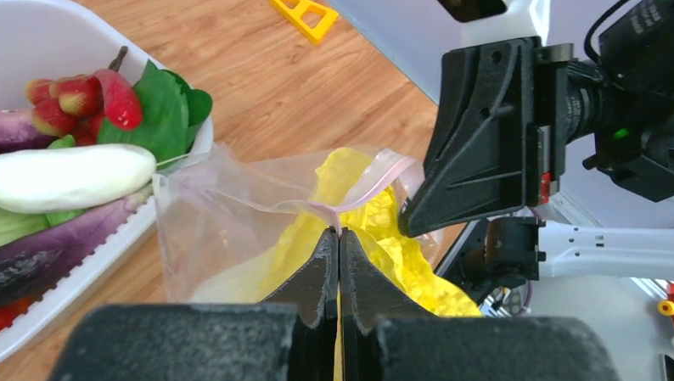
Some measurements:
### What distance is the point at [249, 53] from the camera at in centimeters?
63.6 cm

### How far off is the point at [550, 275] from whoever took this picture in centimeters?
46.0 cm

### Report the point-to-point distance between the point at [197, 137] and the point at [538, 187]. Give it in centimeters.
31.7 cm

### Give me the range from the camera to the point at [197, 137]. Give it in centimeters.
38.3 cm

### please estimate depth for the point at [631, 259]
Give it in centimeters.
41.2 cm

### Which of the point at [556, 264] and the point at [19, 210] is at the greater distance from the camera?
the point at [556, 264]

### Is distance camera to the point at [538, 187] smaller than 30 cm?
yep

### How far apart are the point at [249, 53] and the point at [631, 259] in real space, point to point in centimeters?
62.6 cm

